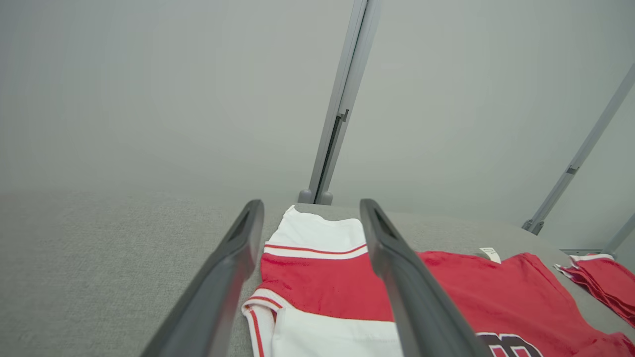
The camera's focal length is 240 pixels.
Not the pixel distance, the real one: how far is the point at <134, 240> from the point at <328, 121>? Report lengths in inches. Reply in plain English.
Measured in 3D, the distance from the point at <134, 240> to the point at <328, 121> is 21.4 in.
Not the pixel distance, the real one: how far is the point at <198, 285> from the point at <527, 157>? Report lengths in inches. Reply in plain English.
Measured in 3D, the distance from the point at <198, 285> to the point at <527, 157> is 46.5 in.
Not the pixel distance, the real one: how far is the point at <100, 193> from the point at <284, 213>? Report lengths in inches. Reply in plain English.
Measured in 3D, the distance from the point at <100, 193> to the point at <284, 213> is 10.5 in.
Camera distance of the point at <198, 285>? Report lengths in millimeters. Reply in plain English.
The depth of the point at <198, 285> is 66 mm.
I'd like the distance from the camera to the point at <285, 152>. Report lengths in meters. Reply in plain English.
In this image, the depth of the point at <285, 152> is roughly 0.705 m.
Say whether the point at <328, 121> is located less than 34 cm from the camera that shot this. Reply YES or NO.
NO
